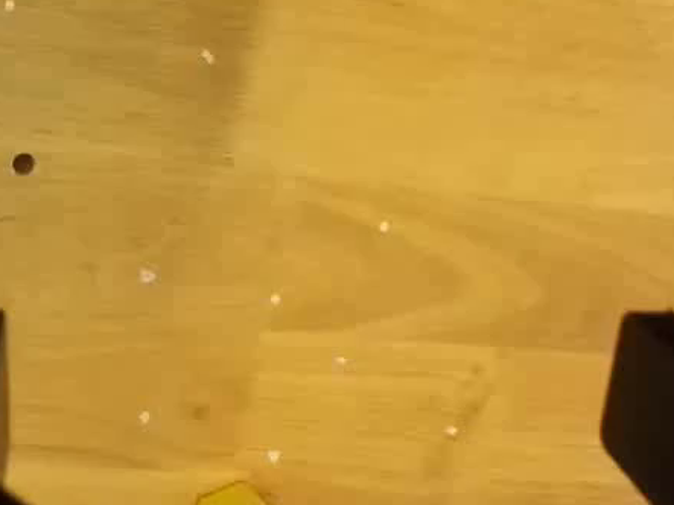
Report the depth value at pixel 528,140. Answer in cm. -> That's 53.5 cm.
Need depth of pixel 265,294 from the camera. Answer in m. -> 0.511 m.
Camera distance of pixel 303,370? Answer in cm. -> The camera is 53.6 cm from pixel 303,370.
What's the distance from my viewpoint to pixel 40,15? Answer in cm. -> It's 42.3 cm away.
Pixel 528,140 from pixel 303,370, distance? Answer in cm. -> approx 14.7 cm
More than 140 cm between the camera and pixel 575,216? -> no
